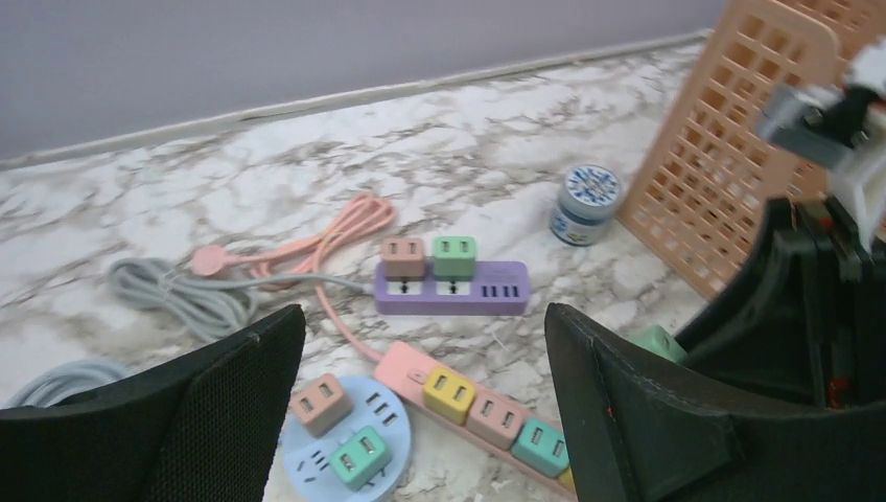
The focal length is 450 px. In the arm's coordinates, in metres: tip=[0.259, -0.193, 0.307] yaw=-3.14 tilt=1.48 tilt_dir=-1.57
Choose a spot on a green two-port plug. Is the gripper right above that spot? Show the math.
Green two-port plug: pixel (360, 457)
Where the gripper would land: (428, 469)
Gap right in the picture ~ -0.049 m
Gap up in the picture ~ -0.004 m
Picture right, in the arm's axes = (cos(yaw), sin(yaw)) = (cos(-3.14), sin(-3.14)) = (-1.000, -0.002)
Picture up, in the arm's axes = (-sin(yaw), cos(yaw)) = (0.002, -1.000)
Move = gap right * picture right + gap up * picture up = -0.049 * (-1.000, -0.002) + (-0.004) * (0.002, -1.000) = (0.049, 0.004) m
New position = tip + move = (0.259, -0.193) + (0.049, 0.004) = (0.308, -0.189) m
Length of the move = sqrt(0.049**2 + 0.004**2) = 0.049 m
Lined up (within 0.02 m)? 0.049 >= 0.02, so no
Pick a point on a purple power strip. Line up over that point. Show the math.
Purple power strip: pixel (493, 295)
Where the gripper would land: (428, 469)
Gap right in the picture ~ 0.063 m
Gap up in the picture ~ 0.158 m
Picture right, in the arm's axes = (cos(yaw), sin(yaw)) = (cos(-3.14), sin(-3.14)) = (-1.000, -0.002)
Picture up, in the arm's axes = (-sin(yaw), cos(yaw)) = (0.002, -1.000)
Move = gap right * picture right + gap up * picture up = 0.063 * (-1.000, -0.002) + 0.158 * (0.002, -1.000) = (-0.063, -0.158) m
New position = tip + move = (0.259, -0.193) + (-0.063, -0.158) = (0.196, -0.351) m
Length of the move = sqrt((-0.063)**2 + (-0.158)**2) = 0.170 m
Lined up already (within 0.02 m)? 0.170 >= 0.02, so no
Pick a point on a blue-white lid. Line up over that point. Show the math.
Blue-white lid: pixel (591, 190)
Where the gripper would land: (428, 469)
Gap right in the picture ~ 0.169 m
Gap up in the picture ~ 0.262 m
Picture right, in the arm's axes = (cos(yaw), sin(yaw)) = (cos(-3.14), sin(-3.14)) = (-1.000, -0.002)
Picture up, in the arm's axes = (-sin(yaw), cos(yaw)) = (0.002, -1.000)
Move = gap right * picture right + gap up * picture up = 0.169 * (-1.000, -0.002) + 0.262 * (0.002, -1.000) = (-0.168, -0.262) m
New position = tip + move = (0.259, -0.193) + (-0.168, -0.262) = (0.091, -0.455) m
Length of the move = sqrt((-0.168)**2 + (-0.262)**2) = 0.311 m
Lined up already (within 0.02 m)? 0.311 >= 0.02, so no
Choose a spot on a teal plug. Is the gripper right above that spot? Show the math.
Teal plug: pixel (539, 447)
Where the gripper would land: (428, 469)
Gap right in the picture ~ 0.083 m
Gap up in the picture ~ 0.003 m
Picture right, in the arm's axes = (cos(yaw), sin(yaw)) = (cos(-3.14), sin(-3.14)) = (-1.000, -0.002)
Picture up, in the arm's axes = (-sin(yaw), cos(yaw)) = (0.002, -1.000)
Move = gap right * picture right + gap up * picture up = 0.083 * (-1.000, -0.002) + 0.003 * (0.002, -1.000) = (-0.083, -0.003) m
New position = tip + move = (0.259, -0.193) + (-0.083, -0.003) = (0.176, -0.196) m
Length of the move = sqrt((-0.083)**2 + (-0.003)**2) = 0.083 m
Lined up (within 0.02 m)? 0.083 >= 0.02, so no
